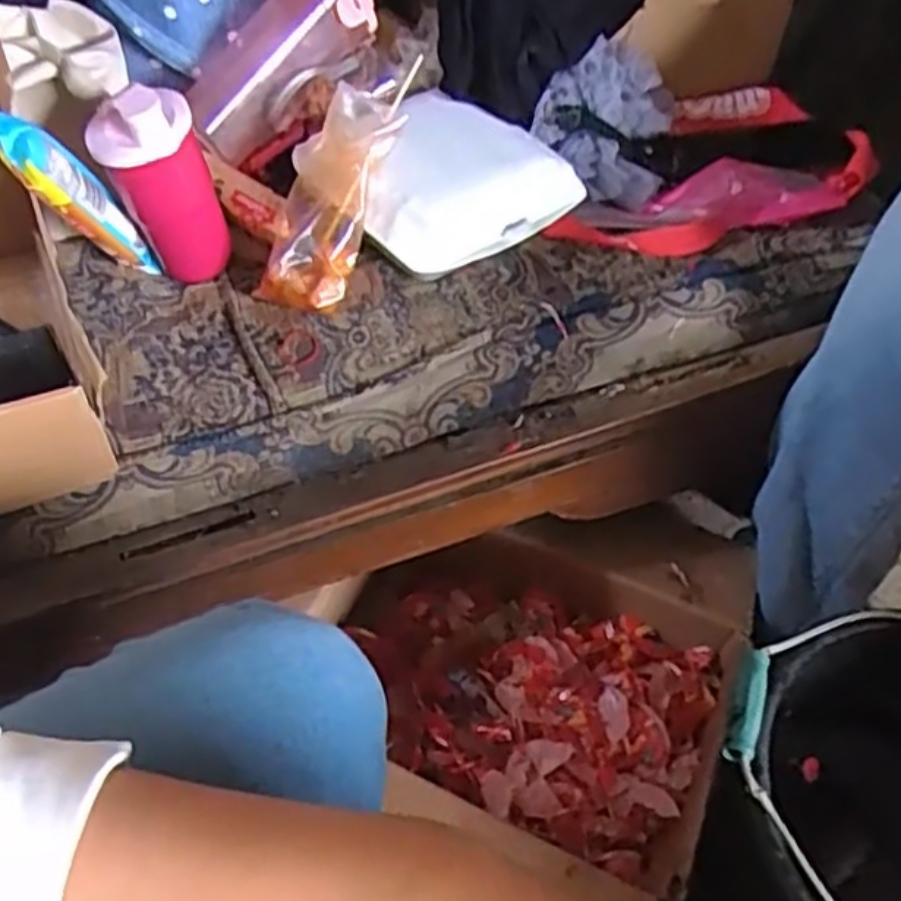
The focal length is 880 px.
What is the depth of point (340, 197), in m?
0.651
